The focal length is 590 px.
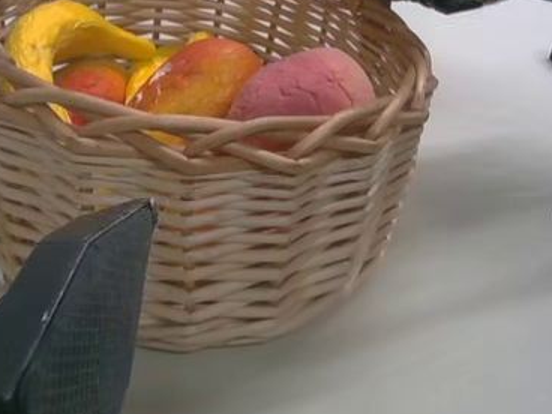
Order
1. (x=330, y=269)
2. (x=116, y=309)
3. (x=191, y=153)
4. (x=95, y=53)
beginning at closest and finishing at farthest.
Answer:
1. (x=116, y=309)
2. (x=191, y=153)
3. (x=330, y=269)
4. (x=95, y=53)

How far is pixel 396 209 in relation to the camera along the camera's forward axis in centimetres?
23.9

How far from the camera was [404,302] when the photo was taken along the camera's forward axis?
26.9 cm

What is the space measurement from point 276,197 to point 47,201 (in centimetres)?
7.9

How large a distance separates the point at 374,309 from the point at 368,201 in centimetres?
6.9

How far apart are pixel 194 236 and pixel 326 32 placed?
0.559 feet

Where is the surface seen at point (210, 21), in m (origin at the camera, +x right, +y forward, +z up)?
(-0.037, 0.335, 0.107)

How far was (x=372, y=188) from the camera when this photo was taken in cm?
21.0

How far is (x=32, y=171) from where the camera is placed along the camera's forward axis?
0.651 feet

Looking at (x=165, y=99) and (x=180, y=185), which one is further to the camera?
(x=165, y=99)

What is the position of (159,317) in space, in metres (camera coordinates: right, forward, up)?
(-0.042, 0.219, -0.040)

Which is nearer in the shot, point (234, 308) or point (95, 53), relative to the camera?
point (234, 308)

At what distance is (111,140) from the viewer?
0.176 m

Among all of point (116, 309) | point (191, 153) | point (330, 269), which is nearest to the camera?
point (116, 309)

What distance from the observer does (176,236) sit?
19.2 cm

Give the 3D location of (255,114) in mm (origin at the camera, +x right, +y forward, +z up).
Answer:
(-8, 233, 37)

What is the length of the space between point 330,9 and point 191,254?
0.175 m

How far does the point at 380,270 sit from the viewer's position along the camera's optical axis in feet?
0.924

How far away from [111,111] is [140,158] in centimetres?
1.6

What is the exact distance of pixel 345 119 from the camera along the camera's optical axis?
0.179m

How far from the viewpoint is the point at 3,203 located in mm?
215

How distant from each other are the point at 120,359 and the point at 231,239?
114mm
